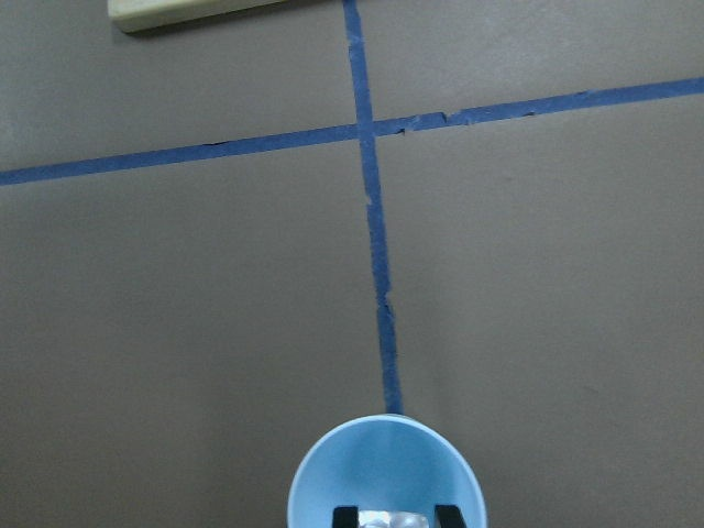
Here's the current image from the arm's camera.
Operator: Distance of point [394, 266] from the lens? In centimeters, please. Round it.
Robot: Roughly 30cm from the viewpoint.
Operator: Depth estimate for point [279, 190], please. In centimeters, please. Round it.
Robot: Its depth is about 31cm.
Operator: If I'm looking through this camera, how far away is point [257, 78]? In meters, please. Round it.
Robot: Somewhere near 0.33m.
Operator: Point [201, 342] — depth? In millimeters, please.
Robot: Close to 303mm.
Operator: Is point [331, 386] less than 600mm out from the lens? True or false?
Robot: true
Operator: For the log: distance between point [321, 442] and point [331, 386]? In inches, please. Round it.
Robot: About 3in, straight-line.
